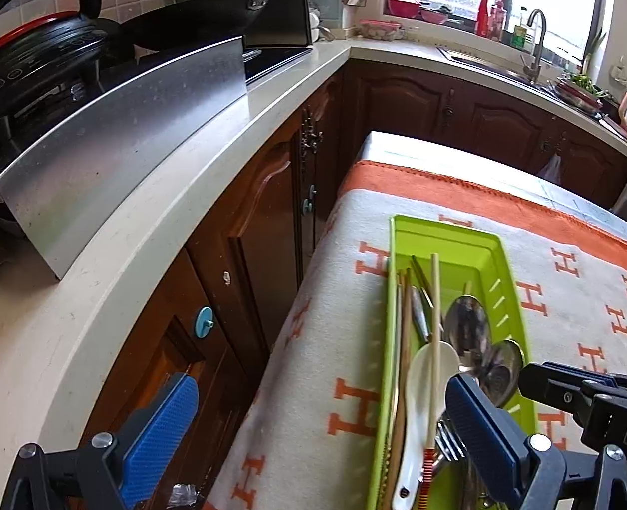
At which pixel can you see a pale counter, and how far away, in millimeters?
(120, 262), 171 millimeters

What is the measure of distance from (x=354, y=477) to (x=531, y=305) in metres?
0.25

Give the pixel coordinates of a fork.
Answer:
(450, 439)

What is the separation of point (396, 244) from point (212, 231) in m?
0.19

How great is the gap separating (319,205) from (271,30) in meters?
0.54

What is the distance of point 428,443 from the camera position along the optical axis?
16.3 centimetres

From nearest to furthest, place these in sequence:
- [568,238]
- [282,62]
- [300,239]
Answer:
[568,238] < [282,62] < [300,239]

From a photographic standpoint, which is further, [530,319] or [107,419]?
[530,319]

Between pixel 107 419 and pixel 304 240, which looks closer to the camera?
pixel 107 419

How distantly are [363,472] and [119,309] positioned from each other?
0.20m

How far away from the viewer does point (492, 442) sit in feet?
0.21

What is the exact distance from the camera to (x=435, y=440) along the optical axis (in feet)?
0.54

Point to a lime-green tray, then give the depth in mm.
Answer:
(445, 227), 276 mm

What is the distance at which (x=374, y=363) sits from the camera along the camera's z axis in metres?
0.23

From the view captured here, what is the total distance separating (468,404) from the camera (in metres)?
0.08

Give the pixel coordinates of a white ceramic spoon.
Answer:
(425, 377)

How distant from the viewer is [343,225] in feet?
1.10

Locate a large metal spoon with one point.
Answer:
[467, 324]

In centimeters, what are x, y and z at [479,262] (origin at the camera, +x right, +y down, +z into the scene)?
(17.2, 0.4, 28.7)

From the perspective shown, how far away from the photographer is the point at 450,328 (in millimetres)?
205

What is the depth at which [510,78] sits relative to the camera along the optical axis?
2.665 ft

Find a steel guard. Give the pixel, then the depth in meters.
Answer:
(120, 152), 0.201 meters

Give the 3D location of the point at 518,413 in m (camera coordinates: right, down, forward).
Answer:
(0.150, 0.110, 0.163)
